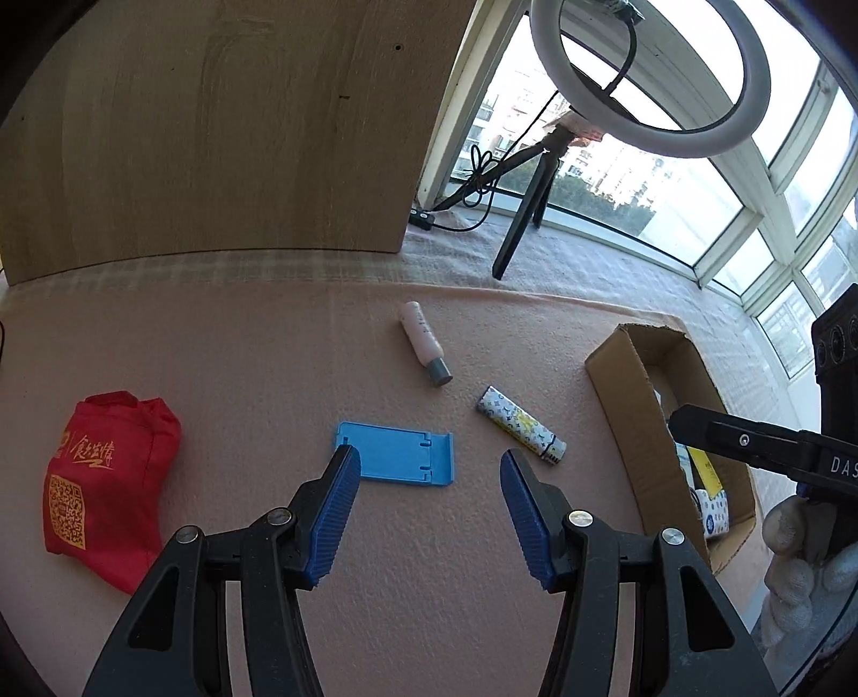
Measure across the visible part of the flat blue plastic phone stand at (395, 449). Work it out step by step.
True size ≈ 3.6 cm
Endpoints: (391, 482), (398, 428)
Size in the image = √((398 - 391)² + (482 - 428)²) = 54 px
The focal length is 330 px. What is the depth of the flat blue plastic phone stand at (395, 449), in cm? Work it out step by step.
Depth = focal length · true size / size in the image = 330 · 3.6 / 54 = 22.0 cm
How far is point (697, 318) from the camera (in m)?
0.59
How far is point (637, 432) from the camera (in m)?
0.25
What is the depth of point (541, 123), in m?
0.31
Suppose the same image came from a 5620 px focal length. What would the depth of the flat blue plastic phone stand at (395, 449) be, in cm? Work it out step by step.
Depth = focal length · true size / size in the image = 5620 · 3.6 / 54 = 374.7 cm
